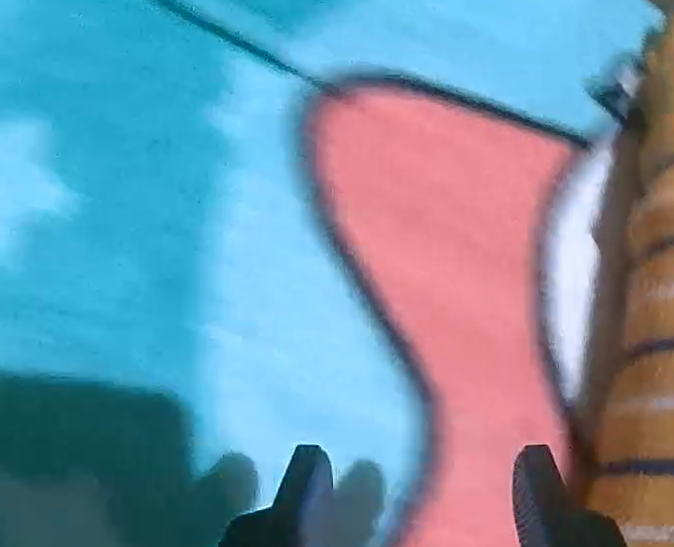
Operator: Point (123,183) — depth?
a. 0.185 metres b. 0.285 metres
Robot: a.
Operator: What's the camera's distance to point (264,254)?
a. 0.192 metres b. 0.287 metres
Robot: a.
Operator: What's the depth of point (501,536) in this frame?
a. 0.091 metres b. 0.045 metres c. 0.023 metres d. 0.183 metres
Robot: d.
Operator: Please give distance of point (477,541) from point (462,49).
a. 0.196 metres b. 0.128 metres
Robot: a.
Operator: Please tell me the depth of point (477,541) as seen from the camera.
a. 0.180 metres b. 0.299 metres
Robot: a.
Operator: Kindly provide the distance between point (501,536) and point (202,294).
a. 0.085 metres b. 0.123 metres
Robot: b.
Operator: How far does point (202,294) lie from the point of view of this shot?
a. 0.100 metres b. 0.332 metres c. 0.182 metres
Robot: c.
